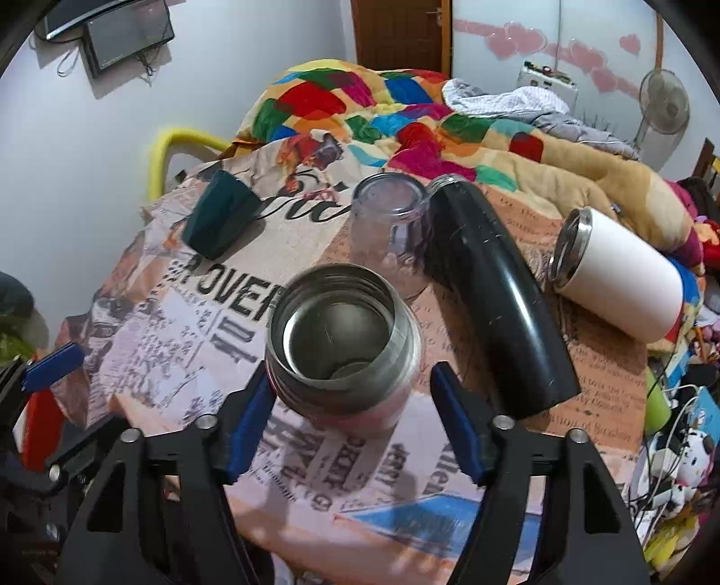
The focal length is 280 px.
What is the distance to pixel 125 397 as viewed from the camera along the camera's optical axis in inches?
8.28

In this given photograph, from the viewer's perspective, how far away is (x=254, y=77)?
3.964 ft

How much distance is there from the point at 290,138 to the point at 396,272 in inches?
17.55

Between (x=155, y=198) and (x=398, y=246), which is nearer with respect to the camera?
(x=398, y=246)

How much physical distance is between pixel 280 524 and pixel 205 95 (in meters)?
1.62

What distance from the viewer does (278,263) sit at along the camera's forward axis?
0.27 meters

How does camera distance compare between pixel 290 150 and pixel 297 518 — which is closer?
pixel 297 518

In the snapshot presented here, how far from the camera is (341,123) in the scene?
0.56 metres

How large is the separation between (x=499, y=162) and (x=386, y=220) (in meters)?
0.47

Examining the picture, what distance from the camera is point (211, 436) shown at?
0.07m

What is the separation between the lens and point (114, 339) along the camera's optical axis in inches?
11.56

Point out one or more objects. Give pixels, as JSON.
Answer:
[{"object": "clear glass mug", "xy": [392, 225]}]

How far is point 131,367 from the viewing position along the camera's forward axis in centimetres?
23.0

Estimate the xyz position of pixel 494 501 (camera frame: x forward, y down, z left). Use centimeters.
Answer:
(4.4, 4.6, -3.3)

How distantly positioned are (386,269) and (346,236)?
82 millimetres

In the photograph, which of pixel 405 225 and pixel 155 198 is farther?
pixel 155 198

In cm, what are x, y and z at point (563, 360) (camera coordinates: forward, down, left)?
(12.7, 3.7, -12.6)

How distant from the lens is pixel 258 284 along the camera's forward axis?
0.861 feet
